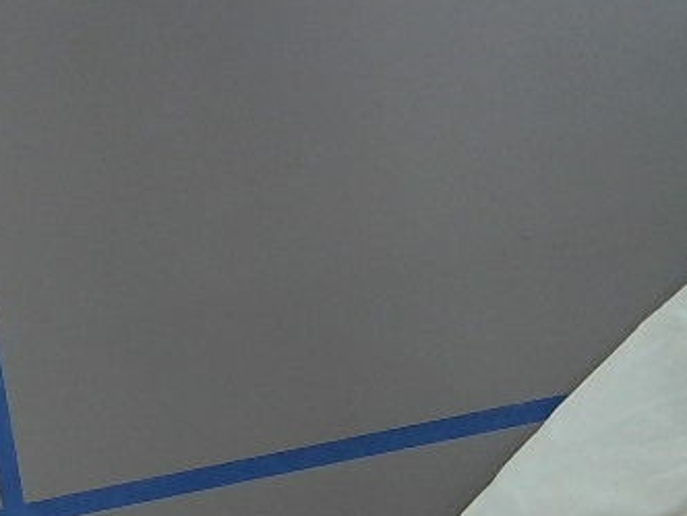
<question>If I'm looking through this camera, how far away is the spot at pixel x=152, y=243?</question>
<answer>44.3 cm.</answer>
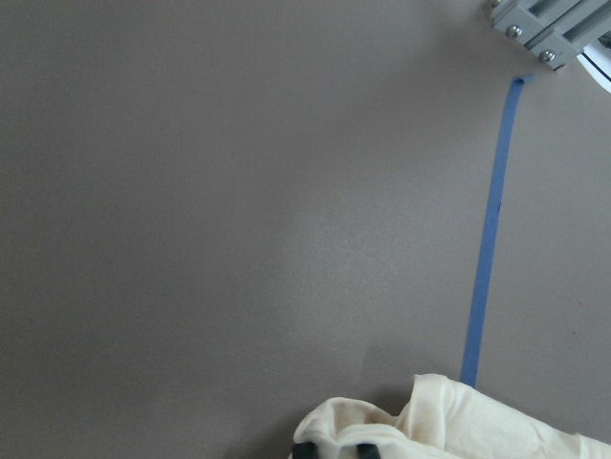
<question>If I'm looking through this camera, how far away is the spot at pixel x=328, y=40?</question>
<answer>25.6 cm.</answer>
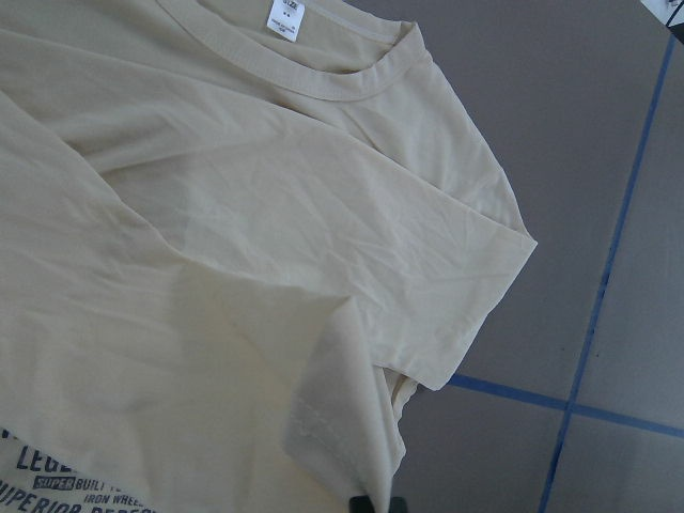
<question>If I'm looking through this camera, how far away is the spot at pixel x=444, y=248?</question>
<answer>38.7 cm.</answer>
